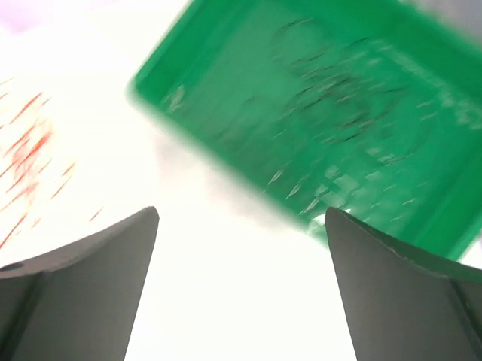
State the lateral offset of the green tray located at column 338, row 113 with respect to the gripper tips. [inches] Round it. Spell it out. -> five inches to the right
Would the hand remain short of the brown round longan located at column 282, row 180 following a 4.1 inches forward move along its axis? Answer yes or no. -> no brown round longan in this image
